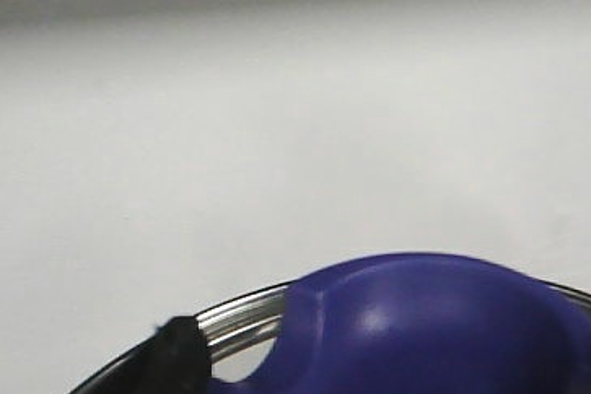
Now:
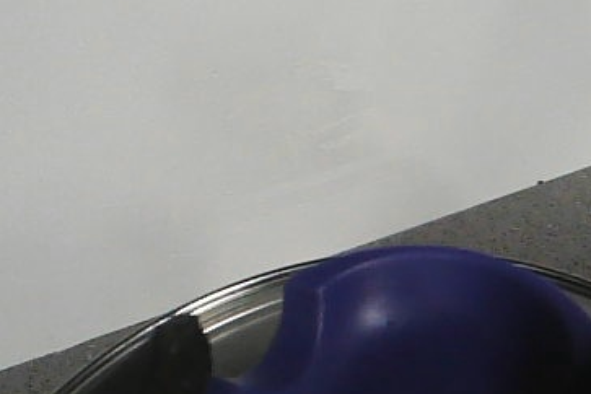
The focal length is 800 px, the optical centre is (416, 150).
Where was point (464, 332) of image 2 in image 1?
moved
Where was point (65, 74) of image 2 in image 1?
[382, 199]
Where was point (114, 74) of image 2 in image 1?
[412, 200]
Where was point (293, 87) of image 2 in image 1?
[527, 213]
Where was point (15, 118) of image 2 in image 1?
[346, 228]
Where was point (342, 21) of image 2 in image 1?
[569, 167]
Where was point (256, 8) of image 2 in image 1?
[511, 157]
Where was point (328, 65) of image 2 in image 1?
[554, 199]
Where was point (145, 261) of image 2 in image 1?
hidden
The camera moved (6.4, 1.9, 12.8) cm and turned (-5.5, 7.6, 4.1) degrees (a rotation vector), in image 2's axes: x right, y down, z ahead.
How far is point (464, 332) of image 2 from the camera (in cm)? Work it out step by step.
Match in image 1: it moved, so can't triangulate
Estimated depth ≈ 12.6 cm
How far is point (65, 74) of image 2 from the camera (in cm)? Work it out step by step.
Match in image 1: (382, 199)
Lens distortion: small
With the camera's turn undone = (382, 199) rotated by (5.5, -7.6, -4.1) degrees = (275, 128)
Shift in x = 275 - 65 = 210 px
Pixels from centre = 275 - 416 = -141 px
Depth = (focal length · move right - pixels from centre · move ahead) / shift = (800 · 6.4 - (-141) · 12.8) / 210 = (5120 - (-1804.8)) / 210 = 6924.8 / 210 = 33.0 cm
